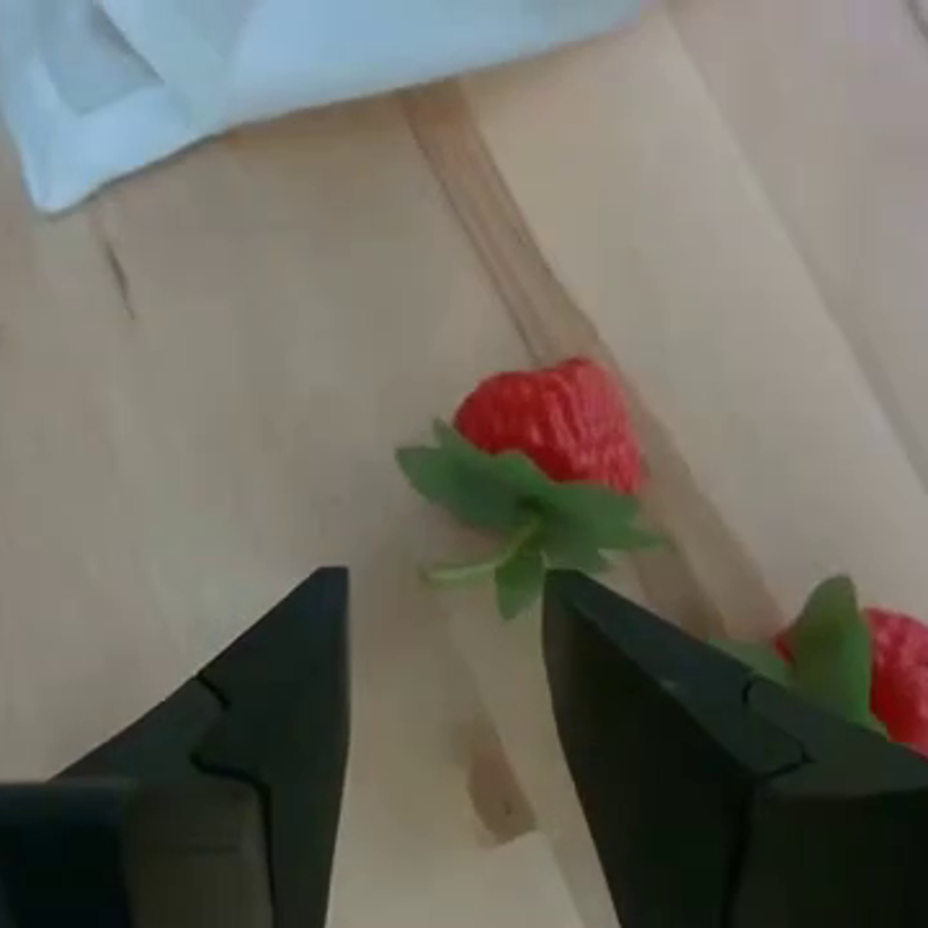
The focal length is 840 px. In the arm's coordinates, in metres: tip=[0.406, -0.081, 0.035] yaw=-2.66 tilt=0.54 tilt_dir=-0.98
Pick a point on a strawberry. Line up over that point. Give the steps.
Strawberry: pixel (545, 434)
Spot straight below the gripper: (463, 607)
Gap right in the picture ≈ 0.013 m
Gap up in the picture ≈ 0.026 m
Picture right, in the arm's axes = (cos(yaw), sin(yaw)) = (cos(-2.66), sin(-2.66)) = (-0.886, -0.463)
Picture up, in the arm's axes = (-sin(yaw), cos(yaw)) = (0.463, -0.886)
Move = gap right · picture right + gap up · picture up = 0.013 · (-0.886, -0.463) + 0.026 · (0.463, -0.886) = (0.001, -0.029) m
Target = tip + move = (0.406, -0.081) + (0.001, -0.029) = (0.407, -0.110) m
Distance to move = √(0.001² + (-0.029)²) = 0.029 m
Already lined up (within 0.02 m)? 0.029 ≥ 0.02, so no
